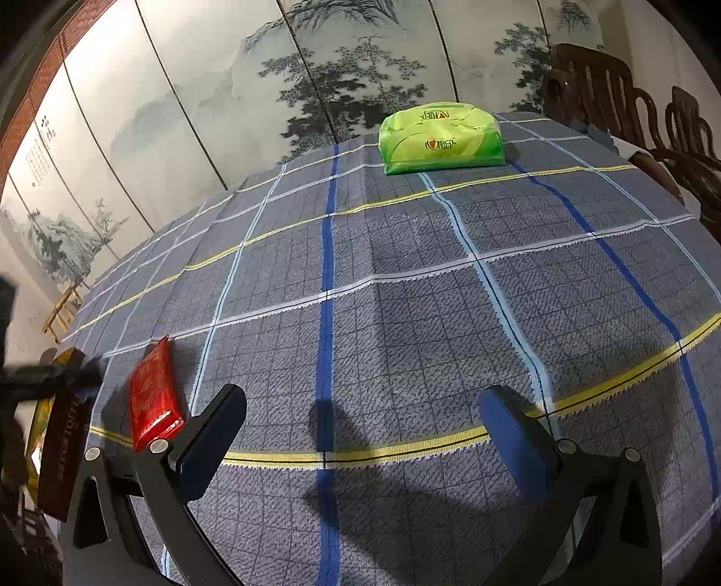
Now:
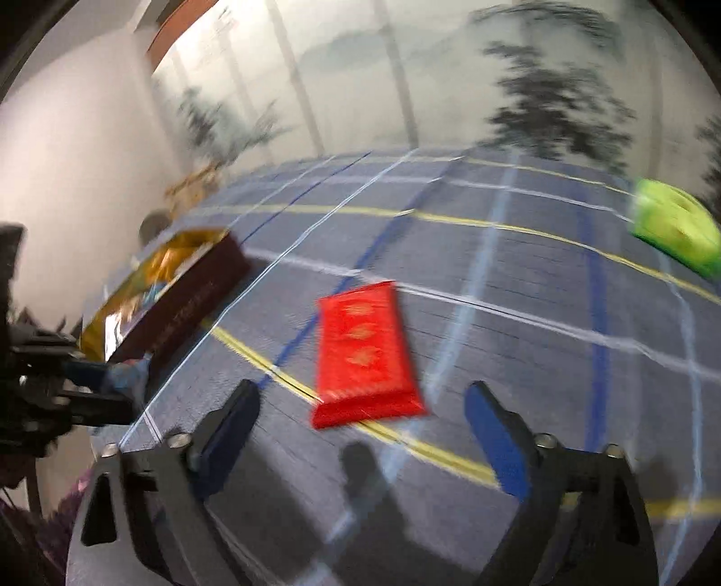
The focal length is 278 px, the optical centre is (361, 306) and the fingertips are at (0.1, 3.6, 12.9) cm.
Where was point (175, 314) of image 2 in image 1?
[64, 429]
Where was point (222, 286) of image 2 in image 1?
[86, 394]
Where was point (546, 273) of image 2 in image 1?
[281, 263]
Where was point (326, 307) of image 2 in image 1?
[131, 377]
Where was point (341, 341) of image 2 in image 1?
[138, 397]
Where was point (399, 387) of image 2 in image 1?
[166, 413]
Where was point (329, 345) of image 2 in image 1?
[134, 403]
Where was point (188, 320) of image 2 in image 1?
[75, 430]
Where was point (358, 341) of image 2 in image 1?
[146, 392]
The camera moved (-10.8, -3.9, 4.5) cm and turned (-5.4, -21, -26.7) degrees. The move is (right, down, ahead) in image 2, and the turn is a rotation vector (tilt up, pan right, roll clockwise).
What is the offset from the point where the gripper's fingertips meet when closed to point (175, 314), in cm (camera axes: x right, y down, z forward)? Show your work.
Match in image 1: (64, 429)
Lens distortion: too large to triangulate
Estimated depth: about 23.0 cm
Right of the camera: about -18.3 cm
Down from the camera: about 0.9 cm
From the fingertips = (right, down, depth) - fingertips = (-18.3, 0.9, 23.0) - (0.1, 3.6, 12.9) = (-18.4, -2.7, 10.1) cm
Would closing now pinch that exact spot? no
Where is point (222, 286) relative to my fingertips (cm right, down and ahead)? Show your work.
Match in image 1: (86, 394)
Lens distortion: too large to triangulate
Estimated depth: about 27.4 cm
Right of the camera: about -15.0 cm
Down from the camera: about -2.1 cm
From the fingertips = (right, down, depth) - fingertips = (-15.0, -2.1, 27.4) - (0.1, 3.6, 12.9) = (-15.1, -5.7, 14.5) cm
Would closing now pinch that exact spot? no
